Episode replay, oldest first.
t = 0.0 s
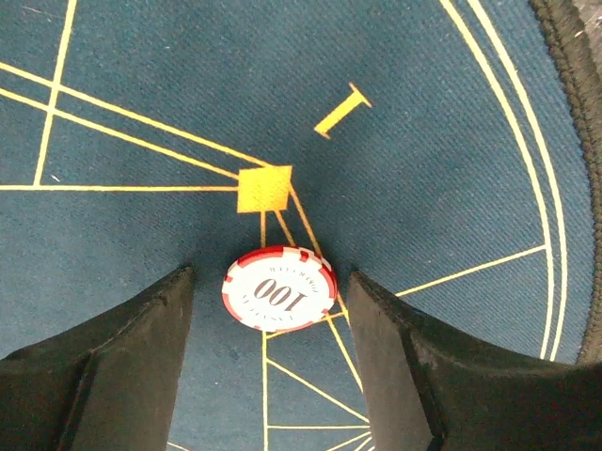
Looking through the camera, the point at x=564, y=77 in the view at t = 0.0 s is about 11 cm away.
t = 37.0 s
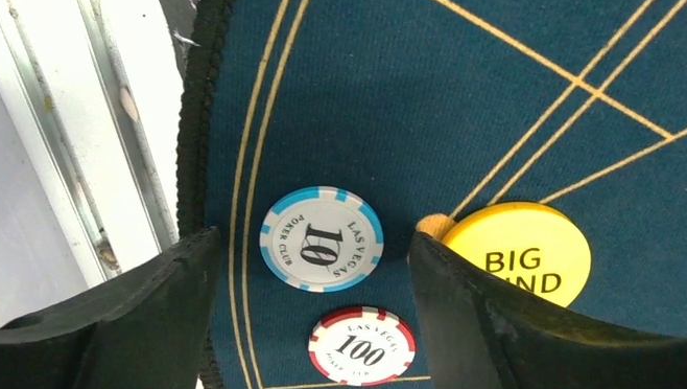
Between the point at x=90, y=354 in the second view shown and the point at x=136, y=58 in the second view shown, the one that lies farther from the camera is the point at x=136, y=58 in the second view shown.
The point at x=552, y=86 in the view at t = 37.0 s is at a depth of 12 cm.
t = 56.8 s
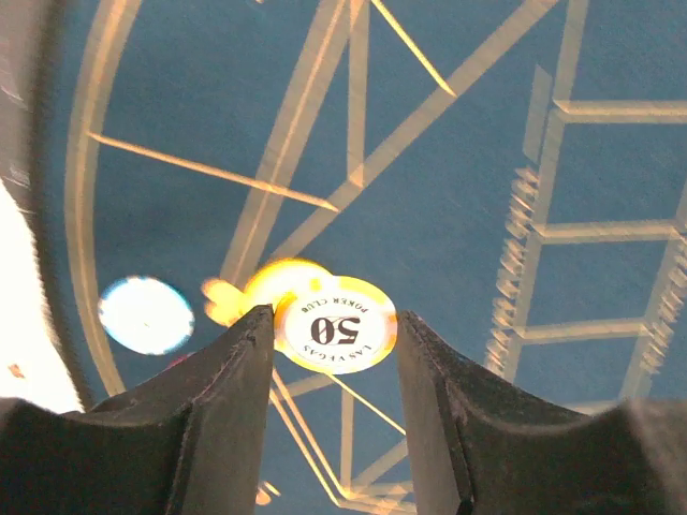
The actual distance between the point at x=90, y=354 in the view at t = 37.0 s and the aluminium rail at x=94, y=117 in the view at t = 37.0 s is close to 12 cm.
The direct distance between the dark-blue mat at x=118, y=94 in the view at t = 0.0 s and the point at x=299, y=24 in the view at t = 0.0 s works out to 5 cm.
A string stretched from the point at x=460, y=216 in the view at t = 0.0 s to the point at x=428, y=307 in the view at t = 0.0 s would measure 4 cm.
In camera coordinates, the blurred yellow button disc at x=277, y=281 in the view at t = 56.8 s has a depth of 23 cm.
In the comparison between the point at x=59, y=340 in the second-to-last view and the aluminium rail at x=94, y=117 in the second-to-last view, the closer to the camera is the point at x=59, y=340 in the second-to-last view.
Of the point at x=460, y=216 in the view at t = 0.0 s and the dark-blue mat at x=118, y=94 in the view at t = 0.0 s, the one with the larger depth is the point at x=460, y=216 in the view at t = 0.0 s.
